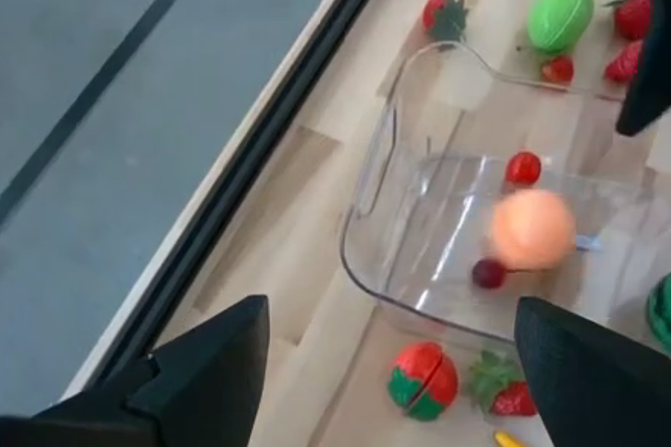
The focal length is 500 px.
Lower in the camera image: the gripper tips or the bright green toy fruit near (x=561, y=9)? the gripper tips
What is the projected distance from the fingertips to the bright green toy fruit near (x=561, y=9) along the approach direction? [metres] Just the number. 0.329
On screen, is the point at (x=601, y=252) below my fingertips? no
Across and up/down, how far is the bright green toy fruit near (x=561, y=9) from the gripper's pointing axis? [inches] right by 6.2; up by 3.5
